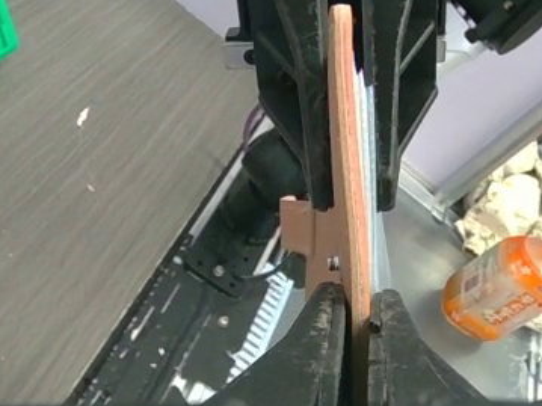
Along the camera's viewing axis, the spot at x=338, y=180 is 14 cm out.
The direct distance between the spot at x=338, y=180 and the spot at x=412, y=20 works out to 9 cm.
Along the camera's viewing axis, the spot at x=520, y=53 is 82 cm out.
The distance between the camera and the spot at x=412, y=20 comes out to 21 cm.
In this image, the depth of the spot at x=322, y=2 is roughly 18 cm.
